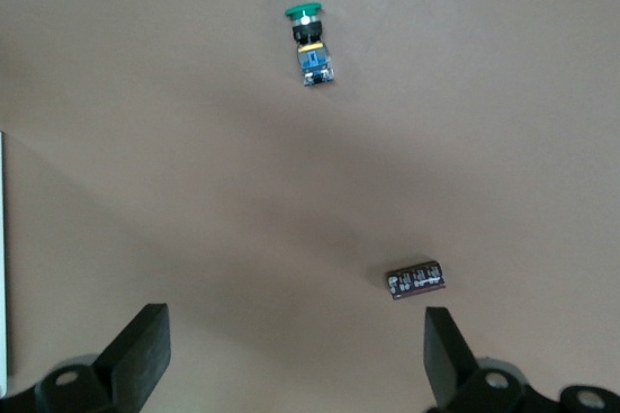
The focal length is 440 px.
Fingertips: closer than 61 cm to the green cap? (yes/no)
Yes.
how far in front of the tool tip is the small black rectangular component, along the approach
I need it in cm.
The gripper's remaining advance to be level with the small black rectangular component is 31.2 cm.
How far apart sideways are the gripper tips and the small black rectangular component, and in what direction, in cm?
To line the gripper up with the small black rectangular component, it needs to move 11.6 cm right.
